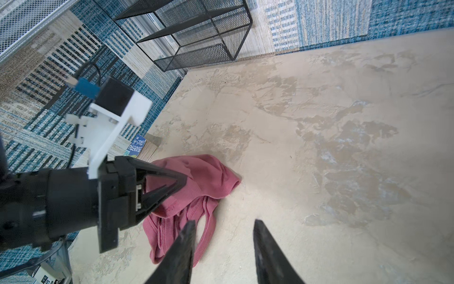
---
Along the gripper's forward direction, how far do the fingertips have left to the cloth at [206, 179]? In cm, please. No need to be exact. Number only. 16
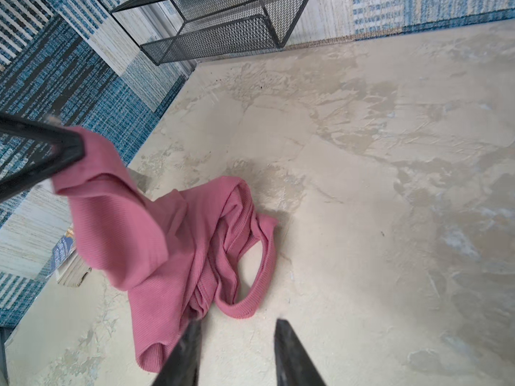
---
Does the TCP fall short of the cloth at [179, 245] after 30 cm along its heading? no
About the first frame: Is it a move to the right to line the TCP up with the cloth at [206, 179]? no
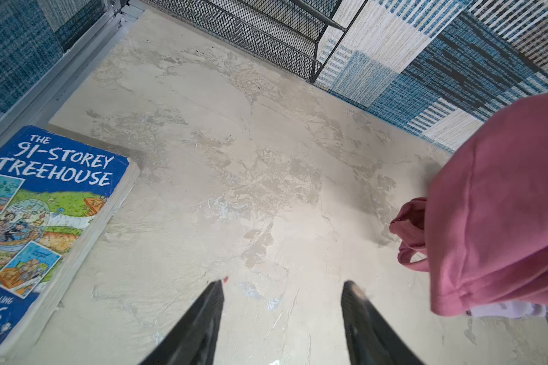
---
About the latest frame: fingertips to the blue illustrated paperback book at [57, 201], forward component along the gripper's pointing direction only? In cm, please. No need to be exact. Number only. 13
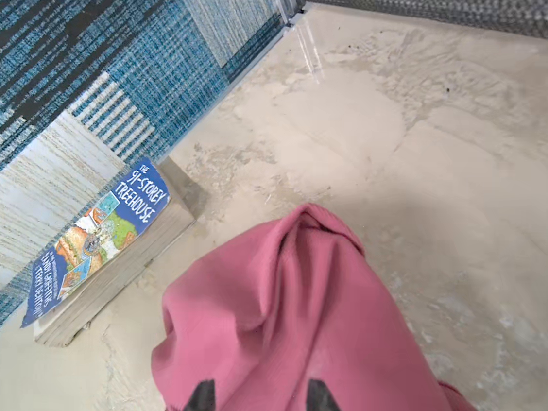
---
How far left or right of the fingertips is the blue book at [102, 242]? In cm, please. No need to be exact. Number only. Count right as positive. -17
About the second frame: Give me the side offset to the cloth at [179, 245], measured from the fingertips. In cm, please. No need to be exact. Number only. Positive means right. -6
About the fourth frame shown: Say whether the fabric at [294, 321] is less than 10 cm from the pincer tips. yes
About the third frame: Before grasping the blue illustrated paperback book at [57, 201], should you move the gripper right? no
